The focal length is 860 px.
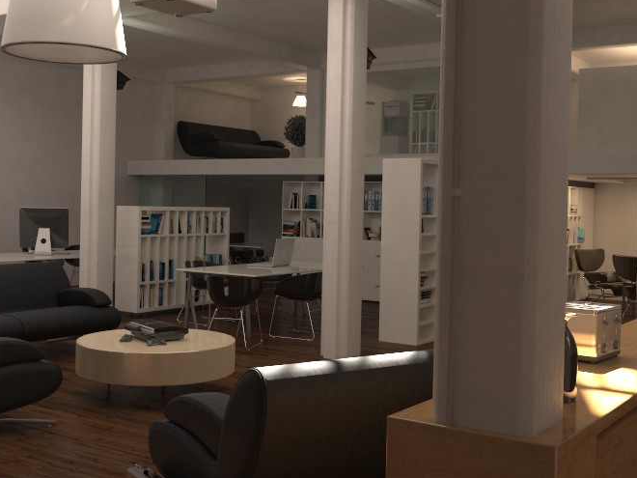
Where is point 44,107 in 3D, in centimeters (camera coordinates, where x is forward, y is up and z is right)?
(1894, 292, -609)

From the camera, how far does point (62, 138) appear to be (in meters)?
19.4

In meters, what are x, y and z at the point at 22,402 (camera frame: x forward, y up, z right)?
(7.30, -1.38, -2.51)

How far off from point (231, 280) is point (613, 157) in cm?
709

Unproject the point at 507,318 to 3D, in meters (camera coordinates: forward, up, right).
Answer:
(3.19, -0.29, 0.70)

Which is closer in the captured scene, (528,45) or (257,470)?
(528,45)

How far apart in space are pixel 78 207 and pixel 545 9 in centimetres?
1793

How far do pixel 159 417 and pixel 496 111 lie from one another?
5653mm

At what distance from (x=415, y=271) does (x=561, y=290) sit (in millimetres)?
9016

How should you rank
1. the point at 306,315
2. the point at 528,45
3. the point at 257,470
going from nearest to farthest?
the point at 528,45 < the point at 257,470 < the point at 306,315

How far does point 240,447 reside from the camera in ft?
15.2

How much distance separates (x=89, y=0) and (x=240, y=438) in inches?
242

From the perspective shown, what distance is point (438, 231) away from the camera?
336 cm

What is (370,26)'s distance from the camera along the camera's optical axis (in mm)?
15798

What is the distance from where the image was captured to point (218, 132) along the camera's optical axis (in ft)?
75.2

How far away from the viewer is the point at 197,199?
20.3 meters

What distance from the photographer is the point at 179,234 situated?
1520 centimetres

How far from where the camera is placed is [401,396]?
16.3 feet

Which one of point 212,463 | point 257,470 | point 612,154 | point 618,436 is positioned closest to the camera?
point 618,436

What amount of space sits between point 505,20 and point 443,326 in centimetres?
118

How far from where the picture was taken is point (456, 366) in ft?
10.9

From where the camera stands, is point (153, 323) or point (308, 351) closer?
point (153, 323)

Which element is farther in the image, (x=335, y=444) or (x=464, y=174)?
(x=335, y=444)
